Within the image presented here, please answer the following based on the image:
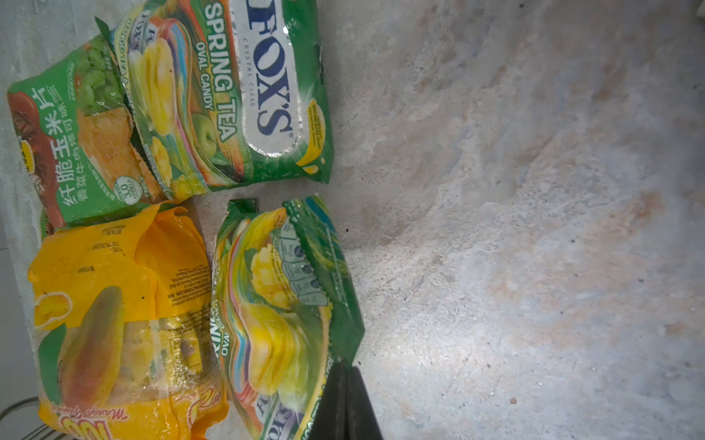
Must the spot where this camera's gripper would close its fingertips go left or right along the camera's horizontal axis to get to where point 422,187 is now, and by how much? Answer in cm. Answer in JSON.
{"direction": "right", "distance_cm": 5.2}

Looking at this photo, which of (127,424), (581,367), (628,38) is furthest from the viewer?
(127,424)

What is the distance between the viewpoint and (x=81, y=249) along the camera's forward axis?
17.9 cm

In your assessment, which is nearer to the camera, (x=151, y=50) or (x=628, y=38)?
(x=628, y=38)

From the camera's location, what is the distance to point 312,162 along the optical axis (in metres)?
0.145

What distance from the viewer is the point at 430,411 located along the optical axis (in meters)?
0.169

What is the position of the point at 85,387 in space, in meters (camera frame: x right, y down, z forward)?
(-0.174, 0.098, 0.167)

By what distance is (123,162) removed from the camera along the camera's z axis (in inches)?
7.41

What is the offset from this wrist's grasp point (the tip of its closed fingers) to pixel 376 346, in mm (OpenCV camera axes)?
(26, 23, 80)

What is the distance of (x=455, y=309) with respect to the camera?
0.157 m

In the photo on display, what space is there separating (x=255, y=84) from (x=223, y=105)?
0.022 meters

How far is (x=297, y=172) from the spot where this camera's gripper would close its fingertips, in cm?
10.5

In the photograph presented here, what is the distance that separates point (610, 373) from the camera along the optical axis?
0.455ft

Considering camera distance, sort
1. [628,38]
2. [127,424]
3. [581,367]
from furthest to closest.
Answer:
[127,424], [581,367], [628,38]

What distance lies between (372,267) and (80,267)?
0.207 meters

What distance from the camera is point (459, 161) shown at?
0.147 meters

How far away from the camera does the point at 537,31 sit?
5.10 inches

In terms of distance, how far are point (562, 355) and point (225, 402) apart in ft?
0.798

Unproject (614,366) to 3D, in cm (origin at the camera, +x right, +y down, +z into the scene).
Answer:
(15.4, 6.9, 13.8)

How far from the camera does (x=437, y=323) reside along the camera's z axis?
16.1 cm

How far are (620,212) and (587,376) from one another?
89 millimetres

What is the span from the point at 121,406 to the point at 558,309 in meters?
0.282

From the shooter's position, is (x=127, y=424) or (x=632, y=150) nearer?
(x=632, y=150)

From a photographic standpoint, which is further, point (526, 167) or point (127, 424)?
point (127, 424)

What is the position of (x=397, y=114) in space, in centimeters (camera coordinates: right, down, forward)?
(3.5, -7.0, 15.3)

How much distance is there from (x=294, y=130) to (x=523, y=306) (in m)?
0.166

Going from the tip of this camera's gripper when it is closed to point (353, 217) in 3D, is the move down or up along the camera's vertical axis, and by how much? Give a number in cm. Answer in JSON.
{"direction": "up", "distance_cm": 6.1}
